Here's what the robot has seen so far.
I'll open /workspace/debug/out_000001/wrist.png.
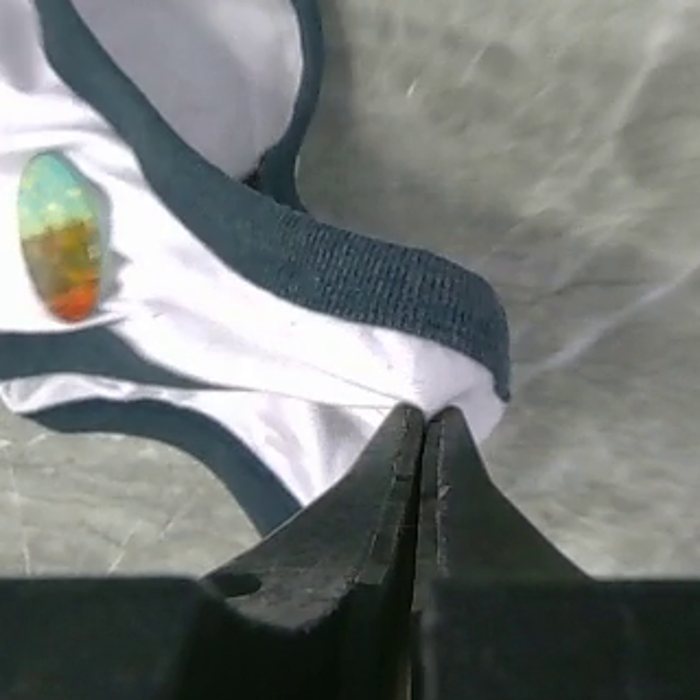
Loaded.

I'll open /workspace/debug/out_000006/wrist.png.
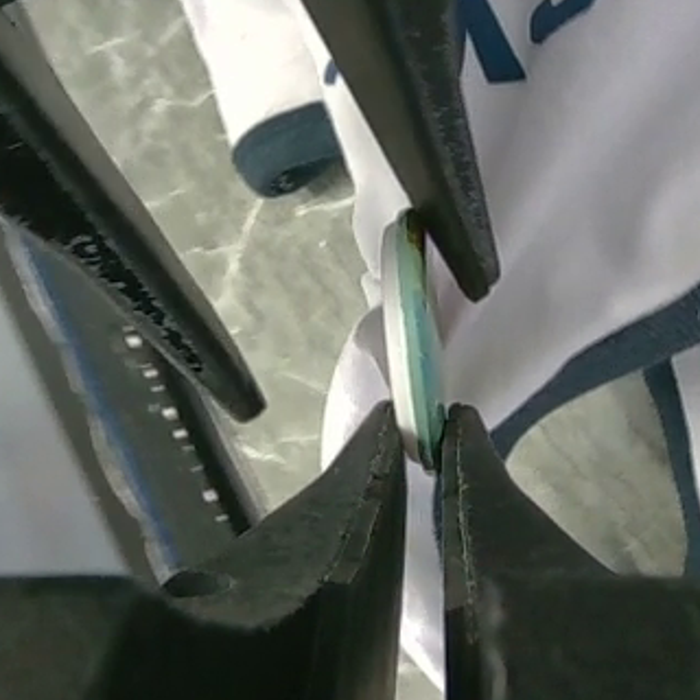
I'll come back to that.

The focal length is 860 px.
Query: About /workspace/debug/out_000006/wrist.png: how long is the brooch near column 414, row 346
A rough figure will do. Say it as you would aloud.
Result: four centimetres
